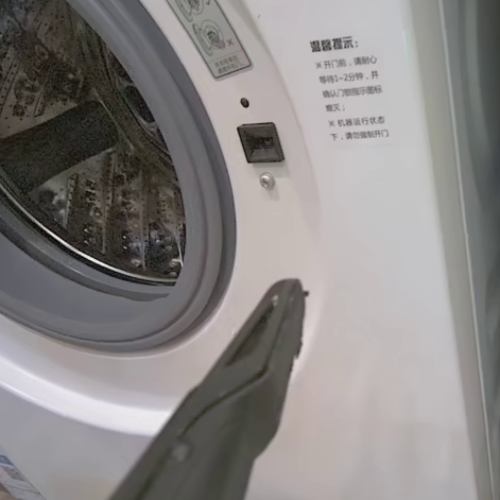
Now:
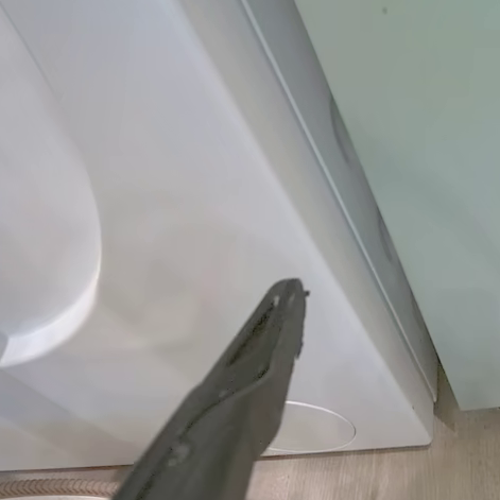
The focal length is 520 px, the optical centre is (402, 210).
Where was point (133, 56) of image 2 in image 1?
[394, 261]
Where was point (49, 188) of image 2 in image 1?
hidden
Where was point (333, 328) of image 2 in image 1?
[450, 480]
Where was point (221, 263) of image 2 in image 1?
[382, 407]
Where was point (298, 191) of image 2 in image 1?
[468, 370]
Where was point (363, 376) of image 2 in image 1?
out of view
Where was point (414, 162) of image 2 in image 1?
out of view
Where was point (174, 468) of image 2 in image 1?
on the gripper
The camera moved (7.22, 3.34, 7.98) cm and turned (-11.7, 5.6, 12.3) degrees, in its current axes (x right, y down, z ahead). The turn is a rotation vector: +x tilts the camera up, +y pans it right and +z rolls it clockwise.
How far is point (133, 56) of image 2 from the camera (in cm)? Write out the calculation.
In image 1: (394, 261)
Lens distortion: small
Without the rotation = (394, 261) rotated by (11.7, -5.6, -12.3) degrees = (343, 161)
Disparity in x = 343 - 133 = 210 px
Pixels from centre = 343 - 402 = -59 px
Depth = (focal length × move right - pixels from centre × move ahead) / disparity = (520 × 7.22 - (-59) × 7.98) / 210 = (3754.4 - (-470.82)) / 210 = 4225.22 / 210 = 20.1 cm
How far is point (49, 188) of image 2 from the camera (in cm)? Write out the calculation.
In image 1: hidden, so can't triangulate
Depth ≈ 27.5 cm
